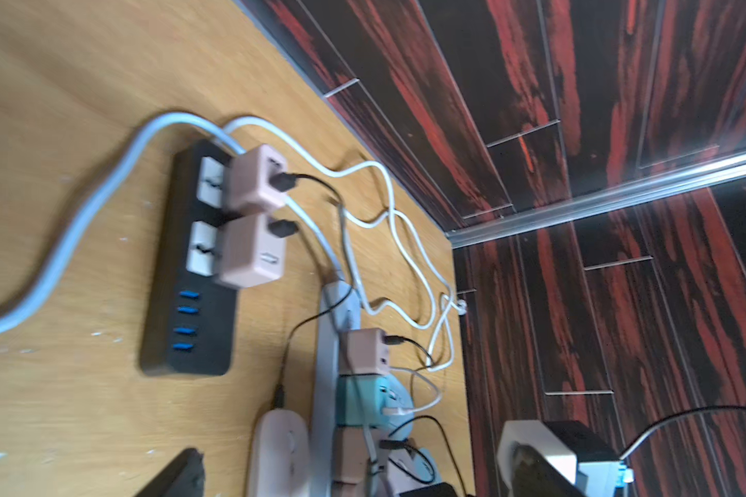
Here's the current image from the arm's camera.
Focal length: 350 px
fingertips to the white power strip seen at (326, 381) along approach axis (inches) = 7.4
side shift to align with the white power strip seen at (326, 381) (inches) = 0.9 to the left
